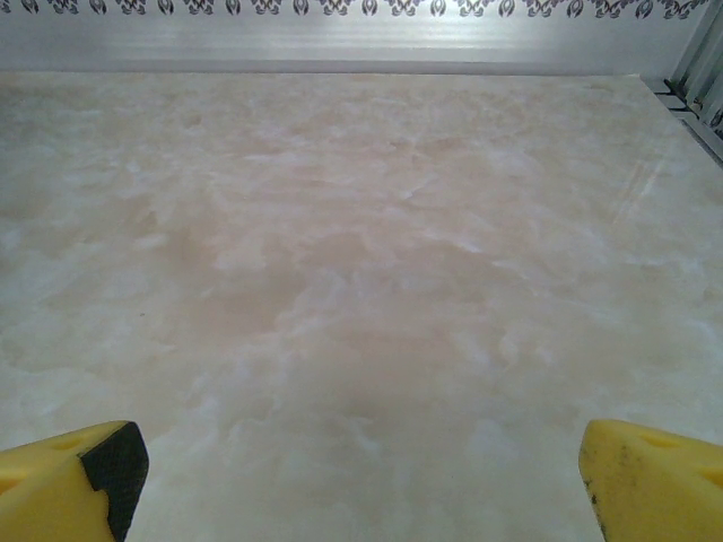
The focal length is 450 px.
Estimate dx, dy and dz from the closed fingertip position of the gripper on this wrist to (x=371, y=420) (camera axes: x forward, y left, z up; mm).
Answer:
(85, -3, -23)

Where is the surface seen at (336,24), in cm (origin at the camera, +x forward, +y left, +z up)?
(39.4, 2.3, 22.5)

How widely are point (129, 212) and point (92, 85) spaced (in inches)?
7.43

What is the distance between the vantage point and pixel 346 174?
0.949ft

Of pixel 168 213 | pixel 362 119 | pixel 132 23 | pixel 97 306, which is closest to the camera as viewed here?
pixel 97 306

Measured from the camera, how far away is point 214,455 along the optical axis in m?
0.169

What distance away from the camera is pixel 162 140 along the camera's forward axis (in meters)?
0.316

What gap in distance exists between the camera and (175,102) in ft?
1.162

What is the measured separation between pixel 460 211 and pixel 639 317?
0.109m

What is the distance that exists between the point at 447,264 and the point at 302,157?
5.18 inches

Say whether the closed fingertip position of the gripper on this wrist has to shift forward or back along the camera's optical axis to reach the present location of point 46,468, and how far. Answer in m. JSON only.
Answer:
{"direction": "back", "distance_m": 0.023}

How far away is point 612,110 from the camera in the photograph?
0.349m

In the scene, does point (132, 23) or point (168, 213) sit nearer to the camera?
point (168, 213)

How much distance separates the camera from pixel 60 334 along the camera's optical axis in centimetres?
20.5

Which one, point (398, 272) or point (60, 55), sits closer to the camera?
point (398, 272)

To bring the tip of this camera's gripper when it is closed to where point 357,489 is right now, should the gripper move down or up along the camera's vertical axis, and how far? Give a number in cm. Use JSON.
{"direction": "down", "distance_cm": 4.3}

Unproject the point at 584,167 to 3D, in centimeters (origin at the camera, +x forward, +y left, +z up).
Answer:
(29.6, -14.9, 7.3)

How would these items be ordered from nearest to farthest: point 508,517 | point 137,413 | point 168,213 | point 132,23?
point 508,517 < point 137,413 < point 168,213 < point 132,23

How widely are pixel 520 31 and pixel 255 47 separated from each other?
241 mm

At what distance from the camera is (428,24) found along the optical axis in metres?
0.393

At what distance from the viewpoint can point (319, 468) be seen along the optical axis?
0.545 feet

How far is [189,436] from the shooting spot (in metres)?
0.174

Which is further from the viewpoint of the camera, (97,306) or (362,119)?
(362,119)

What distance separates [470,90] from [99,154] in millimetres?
288

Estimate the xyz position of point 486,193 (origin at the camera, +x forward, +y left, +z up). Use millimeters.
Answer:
(277, -78, 51)

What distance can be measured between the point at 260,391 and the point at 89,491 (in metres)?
0.112

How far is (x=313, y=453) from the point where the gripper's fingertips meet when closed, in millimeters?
85
